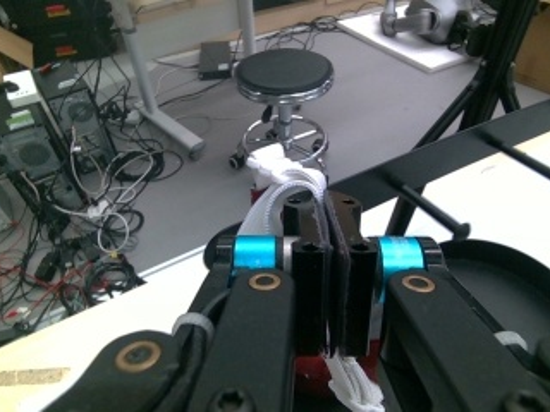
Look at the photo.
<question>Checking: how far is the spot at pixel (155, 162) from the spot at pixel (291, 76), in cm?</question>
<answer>Roughly 71.0 cm in a straight line.</answer>
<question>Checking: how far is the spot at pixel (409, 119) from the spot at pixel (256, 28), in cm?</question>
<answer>Roughly 130.7 cm in a straight line.</answer>
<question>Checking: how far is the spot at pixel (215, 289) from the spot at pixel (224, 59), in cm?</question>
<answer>Roughly 230.8 cm in a straight line.</answer>
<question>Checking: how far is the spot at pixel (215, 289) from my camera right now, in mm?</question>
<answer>The spot at pixel (215, 289) sits about 77 mm away.</answer>
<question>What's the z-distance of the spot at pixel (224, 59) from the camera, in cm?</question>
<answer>219.2 cm or so.</answer>
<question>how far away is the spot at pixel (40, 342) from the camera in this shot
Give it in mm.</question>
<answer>Around 339 mm.</answer>
